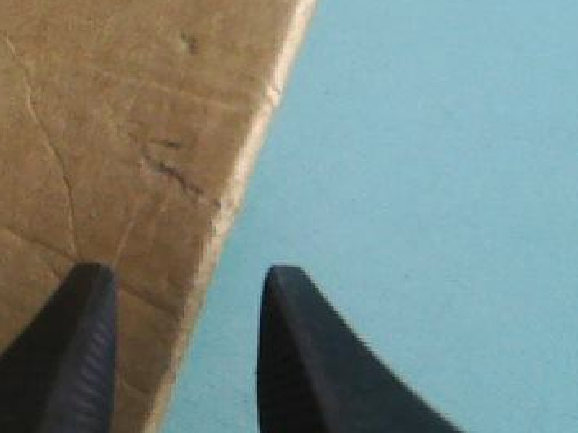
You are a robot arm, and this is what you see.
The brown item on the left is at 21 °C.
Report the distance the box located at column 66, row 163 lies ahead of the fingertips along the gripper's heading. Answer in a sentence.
It's 3.5 cm.

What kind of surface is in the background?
A plain light blue surface

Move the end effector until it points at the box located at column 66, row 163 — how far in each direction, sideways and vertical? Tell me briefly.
Just 2.3 cm to the left and 1.0 cm up.

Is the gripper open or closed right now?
The gripper is open, with a gap between its two fingers.

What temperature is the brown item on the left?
21 °C

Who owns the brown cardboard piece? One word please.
Unknown

